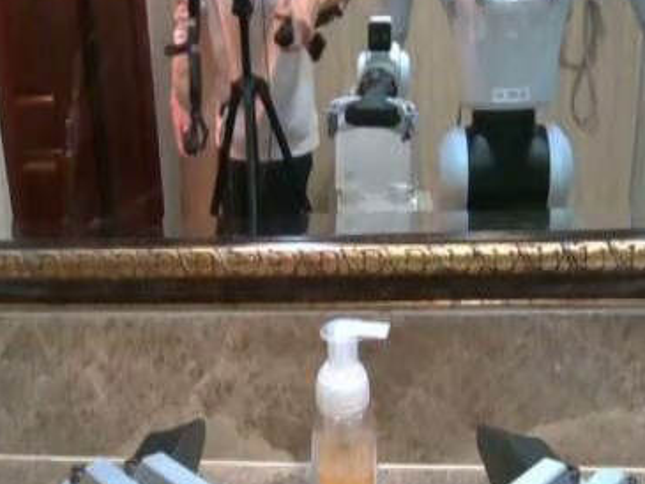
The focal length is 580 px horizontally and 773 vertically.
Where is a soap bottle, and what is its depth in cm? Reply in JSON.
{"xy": [343, 428], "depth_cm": 43.2}
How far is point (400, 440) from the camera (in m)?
0.553
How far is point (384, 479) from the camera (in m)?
0.544
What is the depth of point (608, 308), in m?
0.508
